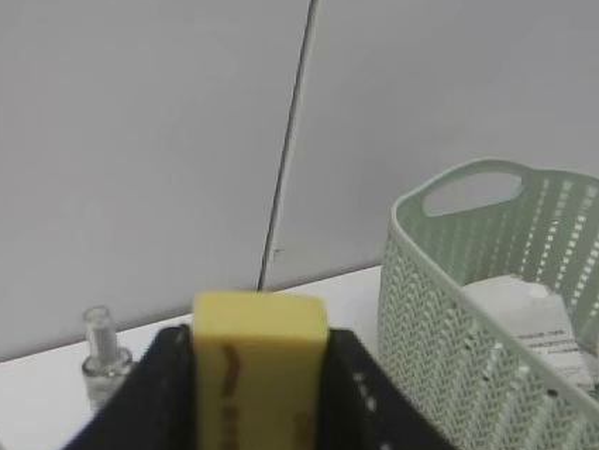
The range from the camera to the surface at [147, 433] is 8.4 centimetres.
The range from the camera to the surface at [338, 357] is 10.6 centimetres.
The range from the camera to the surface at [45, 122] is 25.7 centimetres.
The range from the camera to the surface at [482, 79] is 38.7 centimetres.
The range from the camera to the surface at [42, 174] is 26.9 centimetres.
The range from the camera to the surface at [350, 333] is 11.8 centimetres.
